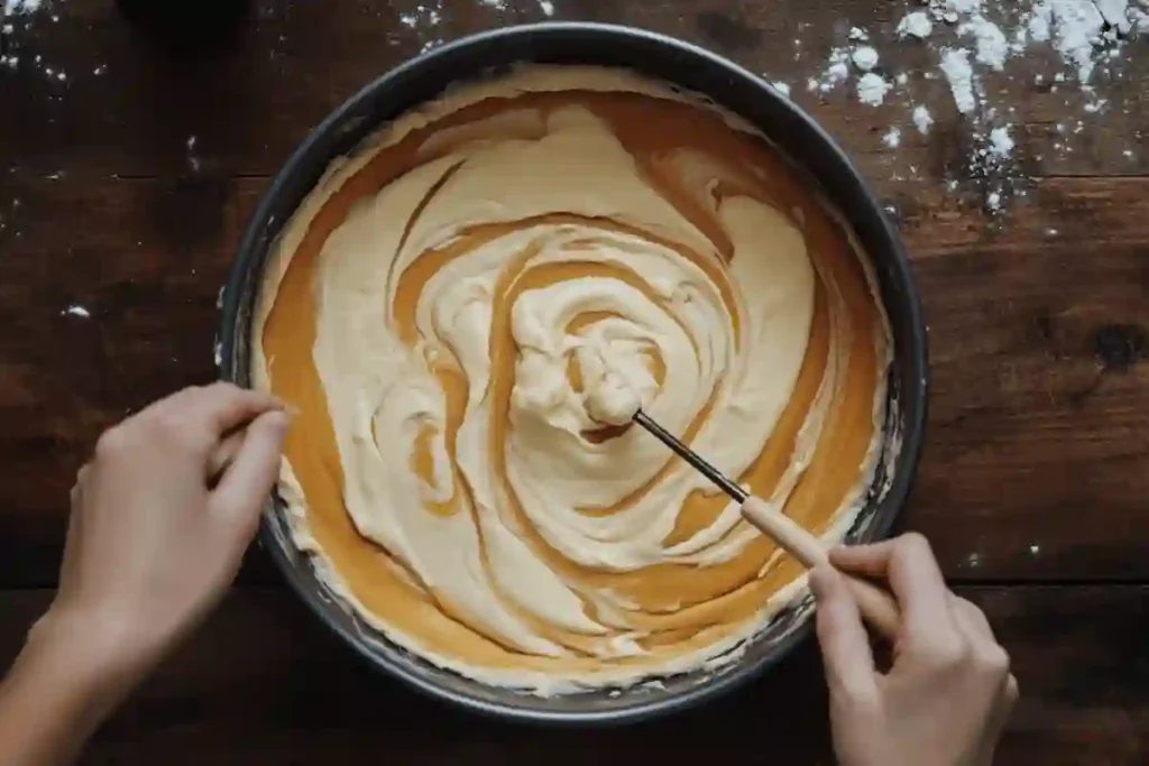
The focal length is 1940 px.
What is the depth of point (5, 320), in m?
0.740
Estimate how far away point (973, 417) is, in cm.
74.3
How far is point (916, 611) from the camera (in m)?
0.610
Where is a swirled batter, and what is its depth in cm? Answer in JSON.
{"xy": [538, 366], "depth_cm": 72.4}
